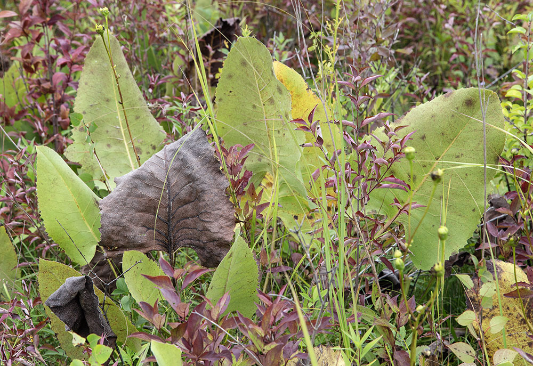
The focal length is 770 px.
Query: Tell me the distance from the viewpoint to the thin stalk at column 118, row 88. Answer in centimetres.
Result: about 157.6 centimetres
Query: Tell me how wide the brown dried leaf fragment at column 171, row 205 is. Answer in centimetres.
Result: about 30.5 centimetres
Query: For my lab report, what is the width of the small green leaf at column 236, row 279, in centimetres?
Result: about 7.9 centimetres
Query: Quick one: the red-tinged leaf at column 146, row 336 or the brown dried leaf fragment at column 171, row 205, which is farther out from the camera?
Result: the brown dried leaf fragment
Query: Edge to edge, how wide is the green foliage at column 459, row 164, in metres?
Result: about 0.228 metres
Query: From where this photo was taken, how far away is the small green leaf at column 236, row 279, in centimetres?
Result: about 139.3 centimetres
